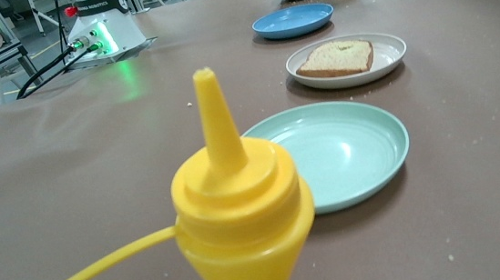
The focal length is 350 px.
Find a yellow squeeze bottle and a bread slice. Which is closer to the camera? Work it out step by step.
Yellow squeeze bottle: pixel (243, 203), depth: about 9.2 cm
Bread slice: pixel (337, 57), depth: about 58.4 cm
Compare the depths: 9.2 < 58.4
Answer: yellow squeeze bottle
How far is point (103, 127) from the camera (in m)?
0.604
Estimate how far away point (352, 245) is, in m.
0.299
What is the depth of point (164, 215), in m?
0.383
